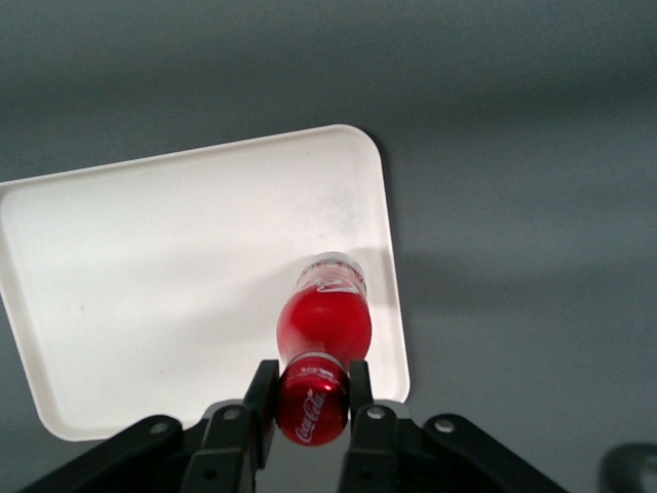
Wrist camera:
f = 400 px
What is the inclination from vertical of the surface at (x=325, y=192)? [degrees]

89°.

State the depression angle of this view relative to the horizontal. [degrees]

78°.

